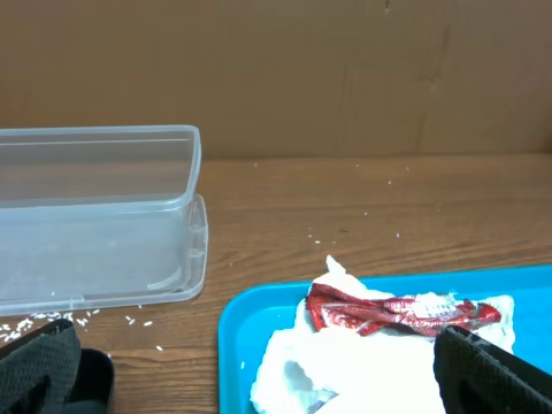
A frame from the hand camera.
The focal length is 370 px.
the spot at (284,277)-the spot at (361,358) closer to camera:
the spot at (361,358)
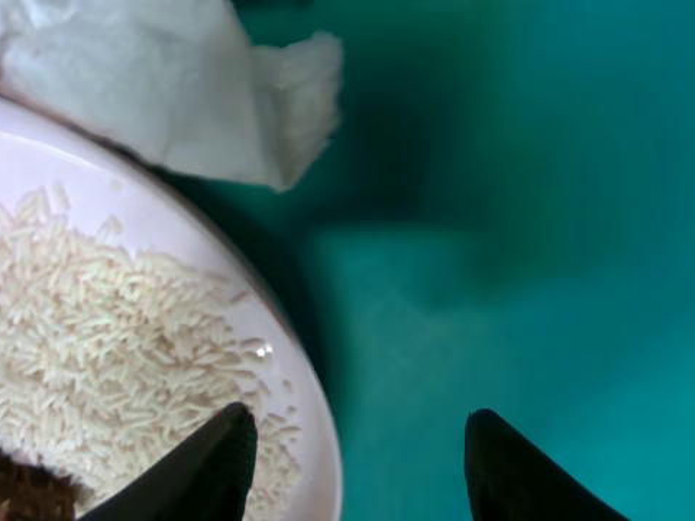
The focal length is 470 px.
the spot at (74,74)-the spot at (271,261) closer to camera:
the spot at (74,74)
